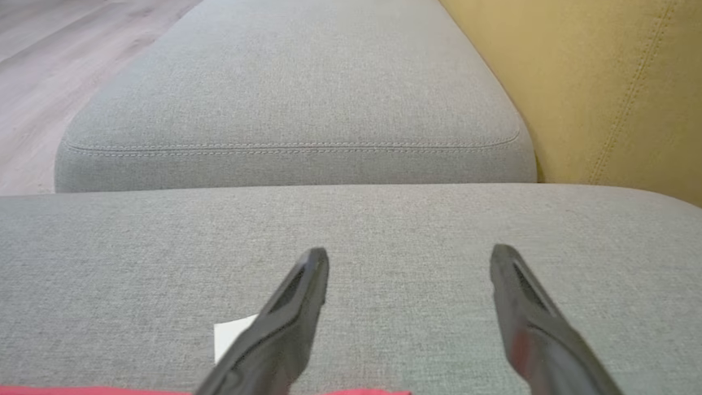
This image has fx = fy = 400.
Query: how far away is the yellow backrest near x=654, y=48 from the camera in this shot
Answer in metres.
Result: 0.336
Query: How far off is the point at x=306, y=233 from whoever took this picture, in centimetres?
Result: 25.9
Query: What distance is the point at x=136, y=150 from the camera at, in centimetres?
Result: 43.9
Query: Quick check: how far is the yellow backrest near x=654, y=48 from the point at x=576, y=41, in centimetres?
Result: 9.8
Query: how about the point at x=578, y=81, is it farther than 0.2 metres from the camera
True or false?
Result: True.
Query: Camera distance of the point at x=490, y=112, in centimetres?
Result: 47.4
